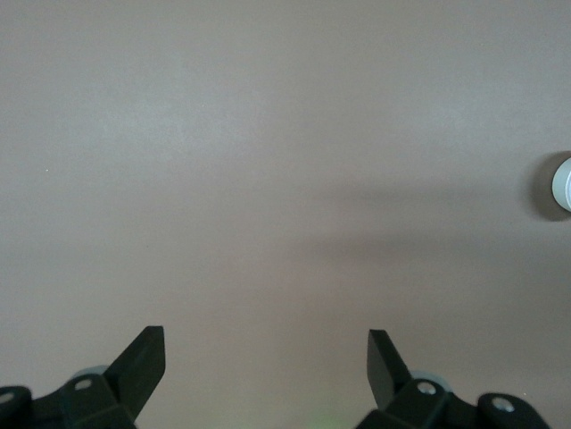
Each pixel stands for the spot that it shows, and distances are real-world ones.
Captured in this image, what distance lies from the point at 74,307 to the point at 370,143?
1.947ft

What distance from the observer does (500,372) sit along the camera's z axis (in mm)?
640

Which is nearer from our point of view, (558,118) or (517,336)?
(558,118)

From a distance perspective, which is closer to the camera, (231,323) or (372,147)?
(372,147)

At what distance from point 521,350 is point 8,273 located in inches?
36.82

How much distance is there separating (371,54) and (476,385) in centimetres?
62.4

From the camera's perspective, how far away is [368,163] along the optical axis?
579 mm

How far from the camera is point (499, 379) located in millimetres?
643

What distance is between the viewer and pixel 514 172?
58.5 centimetres

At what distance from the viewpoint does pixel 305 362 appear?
63.7 centimetres

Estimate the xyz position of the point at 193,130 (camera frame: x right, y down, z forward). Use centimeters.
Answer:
(-15.6, -14.3, 56.6)

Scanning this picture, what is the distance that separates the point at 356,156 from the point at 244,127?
0.192 m

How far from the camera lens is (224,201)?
0.586m

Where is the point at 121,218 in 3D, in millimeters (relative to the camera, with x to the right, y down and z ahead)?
(-285, 0, 589)

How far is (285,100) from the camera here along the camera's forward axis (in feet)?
1.839

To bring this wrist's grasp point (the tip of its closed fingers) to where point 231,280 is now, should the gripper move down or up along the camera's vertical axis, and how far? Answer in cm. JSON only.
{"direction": "down", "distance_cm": 4.6}

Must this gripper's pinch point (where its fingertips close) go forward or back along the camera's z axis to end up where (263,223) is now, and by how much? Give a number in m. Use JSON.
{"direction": "forward", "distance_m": 0.429}

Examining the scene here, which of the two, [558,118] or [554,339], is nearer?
[558,118]

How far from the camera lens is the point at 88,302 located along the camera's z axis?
2.011 ft

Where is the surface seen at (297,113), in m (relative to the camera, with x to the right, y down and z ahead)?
(0.015, -0.170, 0.564)

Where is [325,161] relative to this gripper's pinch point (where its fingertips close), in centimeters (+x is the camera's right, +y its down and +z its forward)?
(7.2, -15.7, 41.4)

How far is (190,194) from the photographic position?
58.3 cm

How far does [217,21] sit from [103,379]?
1.835 ft

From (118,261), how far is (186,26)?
0.405 m

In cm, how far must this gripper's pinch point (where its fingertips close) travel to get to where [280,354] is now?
50.5
